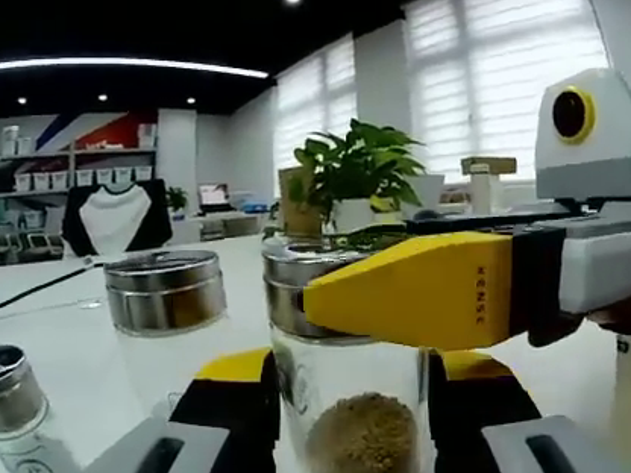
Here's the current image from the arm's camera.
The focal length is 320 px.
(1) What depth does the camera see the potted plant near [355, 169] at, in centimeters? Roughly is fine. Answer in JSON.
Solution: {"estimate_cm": 86}
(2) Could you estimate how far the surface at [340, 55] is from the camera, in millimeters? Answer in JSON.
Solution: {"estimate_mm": 3116}
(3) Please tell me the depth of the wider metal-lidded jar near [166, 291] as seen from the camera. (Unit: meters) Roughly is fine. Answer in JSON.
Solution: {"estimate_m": 0.11}
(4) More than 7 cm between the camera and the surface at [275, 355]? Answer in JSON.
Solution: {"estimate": true}
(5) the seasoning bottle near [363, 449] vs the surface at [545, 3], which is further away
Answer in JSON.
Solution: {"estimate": "surface at [545, 3]"}
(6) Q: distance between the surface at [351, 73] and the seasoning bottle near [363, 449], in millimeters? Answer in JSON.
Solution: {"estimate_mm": 3460}
